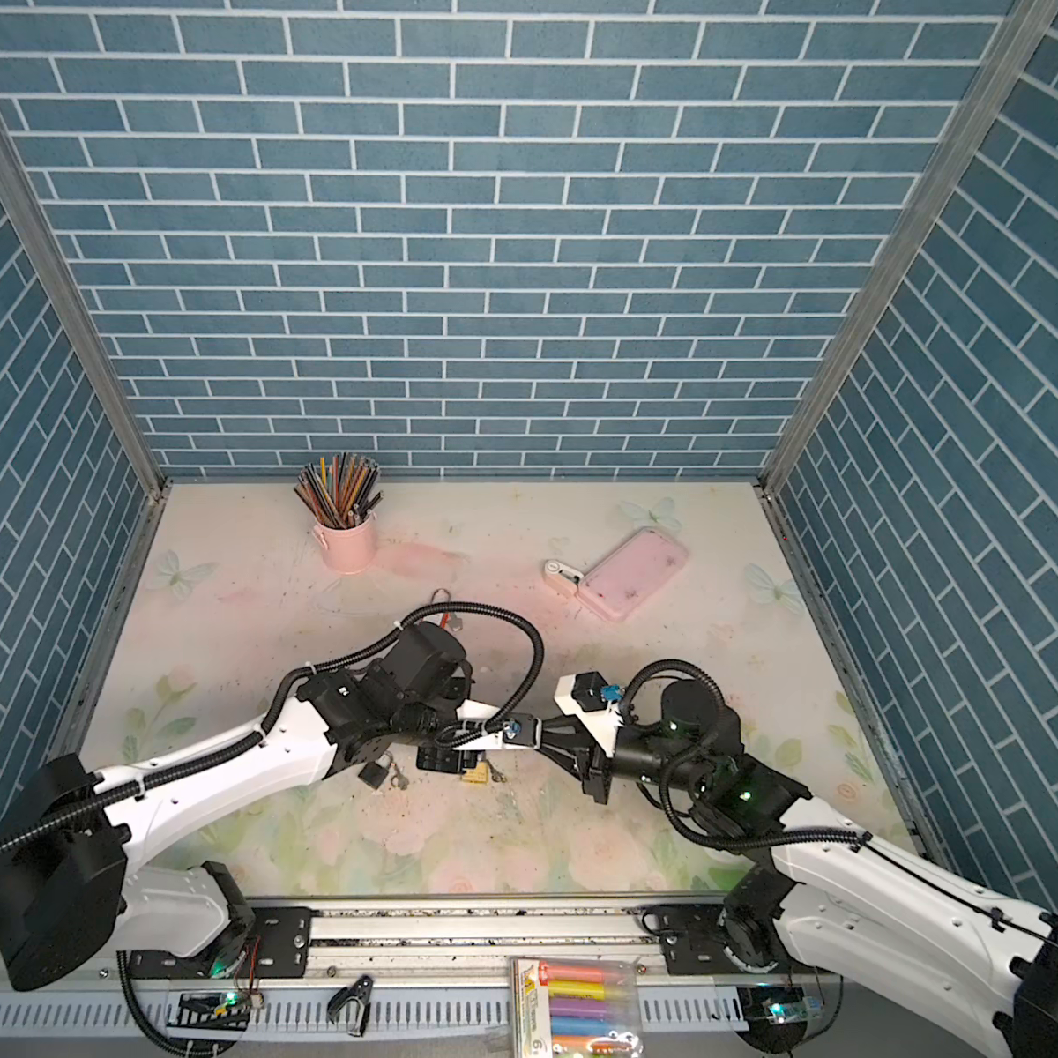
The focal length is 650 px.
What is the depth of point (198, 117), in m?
0.800
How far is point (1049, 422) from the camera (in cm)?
70.9
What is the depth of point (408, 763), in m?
0.892
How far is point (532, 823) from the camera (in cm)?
84.5
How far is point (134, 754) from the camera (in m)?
0.902
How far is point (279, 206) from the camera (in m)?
0.884
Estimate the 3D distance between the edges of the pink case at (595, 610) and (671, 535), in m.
0.209
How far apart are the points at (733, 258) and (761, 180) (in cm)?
10.7
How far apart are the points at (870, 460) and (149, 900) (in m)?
1.095
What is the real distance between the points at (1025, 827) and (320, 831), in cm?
82.3
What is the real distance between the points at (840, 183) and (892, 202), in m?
0.088
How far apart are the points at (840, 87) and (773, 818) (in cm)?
84.1
